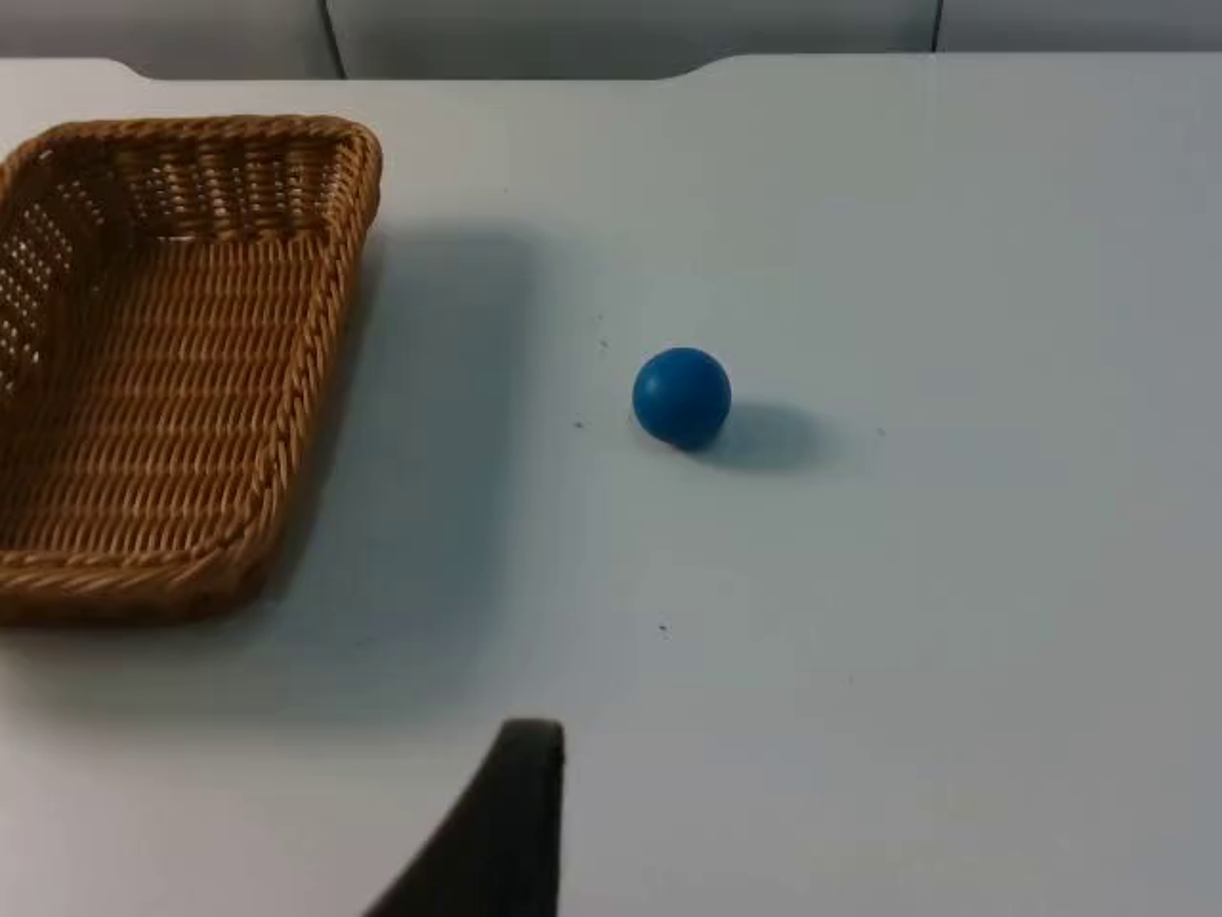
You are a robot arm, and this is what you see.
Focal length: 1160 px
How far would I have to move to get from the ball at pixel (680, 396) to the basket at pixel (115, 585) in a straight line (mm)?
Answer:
about 240mm
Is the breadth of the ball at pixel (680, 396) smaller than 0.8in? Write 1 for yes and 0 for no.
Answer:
0
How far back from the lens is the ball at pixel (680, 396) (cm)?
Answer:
about 50.5cm
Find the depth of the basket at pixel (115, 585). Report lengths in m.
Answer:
about 0.447m
